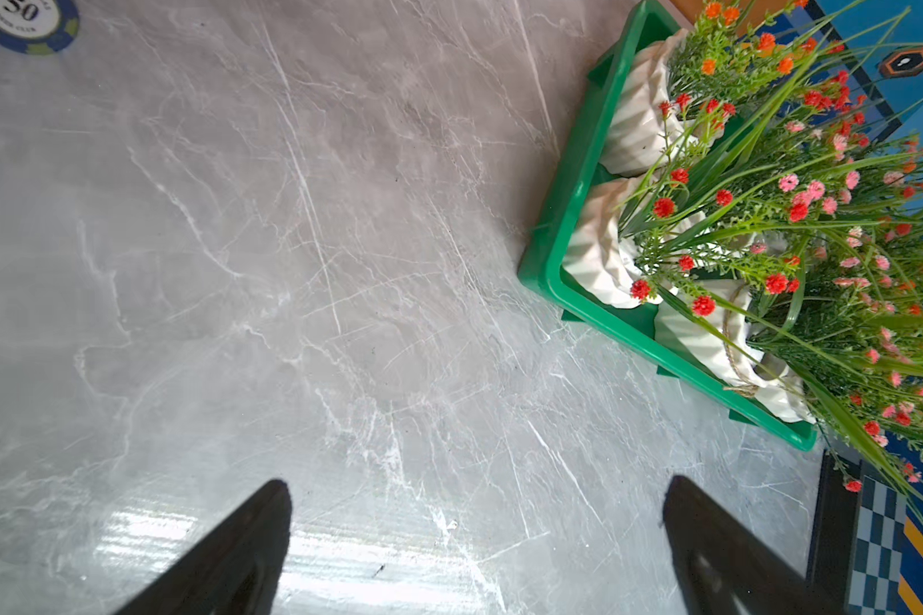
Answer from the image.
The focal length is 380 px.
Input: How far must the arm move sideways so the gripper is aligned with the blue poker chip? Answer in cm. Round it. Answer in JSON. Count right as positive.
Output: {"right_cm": -23}
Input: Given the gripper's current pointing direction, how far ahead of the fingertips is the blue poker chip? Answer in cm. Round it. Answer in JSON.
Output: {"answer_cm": 16}
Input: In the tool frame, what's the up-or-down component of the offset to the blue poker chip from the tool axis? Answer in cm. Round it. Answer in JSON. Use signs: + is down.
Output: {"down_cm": -11}
